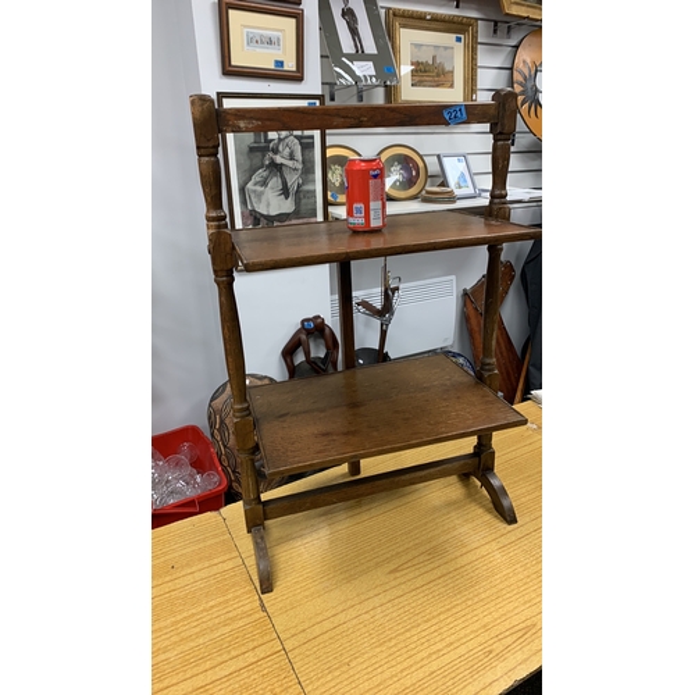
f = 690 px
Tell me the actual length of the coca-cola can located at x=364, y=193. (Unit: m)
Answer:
0.10 m
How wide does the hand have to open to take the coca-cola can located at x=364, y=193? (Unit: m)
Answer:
0.06 m
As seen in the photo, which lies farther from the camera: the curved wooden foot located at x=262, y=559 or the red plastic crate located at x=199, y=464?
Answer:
the red plastic crate
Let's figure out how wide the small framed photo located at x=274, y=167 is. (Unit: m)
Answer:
0.23 m
